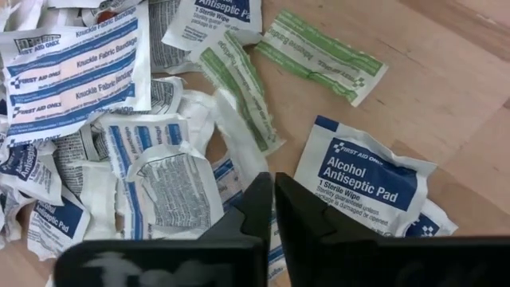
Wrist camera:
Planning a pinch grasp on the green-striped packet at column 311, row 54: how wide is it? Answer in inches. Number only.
0.8
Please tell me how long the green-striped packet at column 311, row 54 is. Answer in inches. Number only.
2.0
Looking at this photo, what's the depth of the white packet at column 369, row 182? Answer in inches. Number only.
4.2
